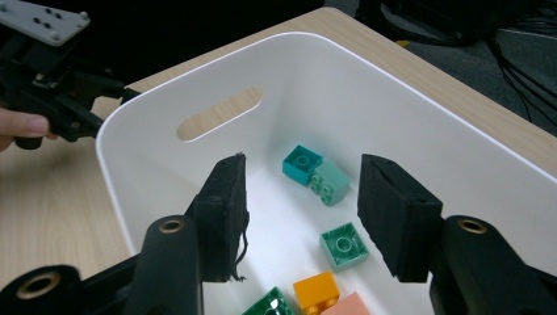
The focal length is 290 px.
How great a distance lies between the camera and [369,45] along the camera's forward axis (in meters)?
0.467

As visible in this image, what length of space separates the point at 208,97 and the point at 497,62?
164.4 centimetres

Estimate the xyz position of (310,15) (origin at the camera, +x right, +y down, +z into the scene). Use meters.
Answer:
(0.061, -0.268, 0.535)

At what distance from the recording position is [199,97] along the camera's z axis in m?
0.221

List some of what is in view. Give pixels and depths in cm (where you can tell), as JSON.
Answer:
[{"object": "dark teal brick", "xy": [302, 163], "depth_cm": 30.9}, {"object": "green brick", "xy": [272, 306]}, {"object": "pink brick", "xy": [348, 309]}, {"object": "pale mint brick", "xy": [329, 184], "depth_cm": 27.6}, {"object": "orange brick", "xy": [315, 293], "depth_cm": 21.6}]

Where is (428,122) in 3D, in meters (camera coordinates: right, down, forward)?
(0.097, -0.022, 0.183)

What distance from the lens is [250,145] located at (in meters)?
0.296

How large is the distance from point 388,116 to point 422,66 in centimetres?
27.9

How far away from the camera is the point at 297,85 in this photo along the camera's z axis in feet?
0.867

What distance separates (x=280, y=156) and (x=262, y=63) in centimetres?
11.9

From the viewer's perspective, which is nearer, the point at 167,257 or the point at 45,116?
the point at 167,257

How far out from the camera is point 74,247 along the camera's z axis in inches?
11.35

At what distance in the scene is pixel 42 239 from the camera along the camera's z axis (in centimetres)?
29.5

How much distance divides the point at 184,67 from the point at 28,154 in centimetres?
24.2

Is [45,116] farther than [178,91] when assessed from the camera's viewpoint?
Yes

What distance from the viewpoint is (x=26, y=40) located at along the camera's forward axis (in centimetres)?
23.3

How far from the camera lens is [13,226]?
30.7cm

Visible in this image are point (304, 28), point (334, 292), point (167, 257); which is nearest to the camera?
point (167, 257)
